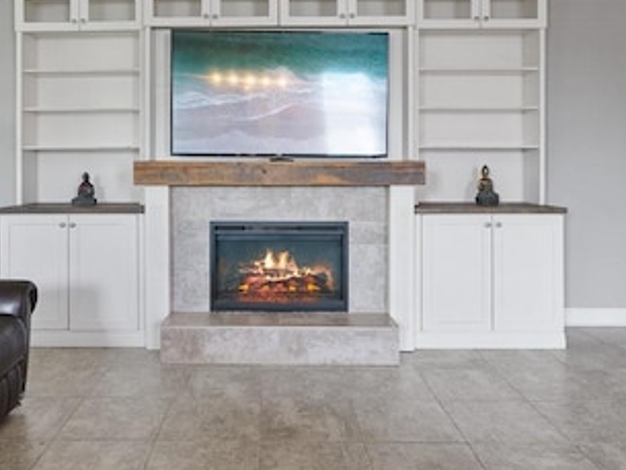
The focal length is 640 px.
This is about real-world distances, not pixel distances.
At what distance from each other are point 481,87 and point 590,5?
97 centimetres

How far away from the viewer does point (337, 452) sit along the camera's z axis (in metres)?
2.76

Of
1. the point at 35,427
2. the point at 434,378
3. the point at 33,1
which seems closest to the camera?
the point at 35,427

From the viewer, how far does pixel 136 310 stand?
13.9ft

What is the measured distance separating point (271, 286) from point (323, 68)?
153cm

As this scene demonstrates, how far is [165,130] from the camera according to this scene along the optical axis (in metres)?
4.53

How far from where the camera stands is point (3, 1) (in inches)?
175

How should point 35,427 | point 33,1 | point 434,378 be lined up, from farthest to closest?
point 33,1 > point 434,378 > point 35,427

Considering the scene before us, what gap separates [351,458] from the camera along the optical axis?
271cm

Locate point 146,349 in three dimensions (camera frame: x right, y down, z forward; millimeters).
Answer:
(-1083, 729, 4192)

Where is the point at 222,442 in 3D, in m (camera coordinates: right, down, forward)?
(-0.39, 0.87, 2.84)

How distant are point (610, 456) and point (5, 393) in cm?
256

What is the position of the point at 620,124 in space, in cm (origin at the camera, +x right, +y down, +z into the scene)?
(223, -83, 485)

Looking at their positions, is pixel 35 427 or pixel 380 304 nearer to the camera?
pixel 35 427

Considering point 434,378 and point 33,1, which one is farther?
point 33,1

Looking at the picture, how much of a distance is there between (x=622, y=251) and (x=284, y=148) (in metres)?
2.59

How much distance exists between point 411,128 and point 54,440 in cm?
297

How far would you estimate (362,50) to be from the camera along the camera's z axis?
441 cm

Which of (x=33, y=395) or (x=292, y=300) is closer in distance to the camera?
(x=33, y=395)

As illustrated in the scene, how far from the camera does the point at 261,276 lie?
4390 millimetres

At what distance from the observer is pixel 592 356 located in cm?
425

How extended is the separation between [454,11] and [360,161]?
140 cm

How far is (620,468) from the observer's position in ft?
8.89
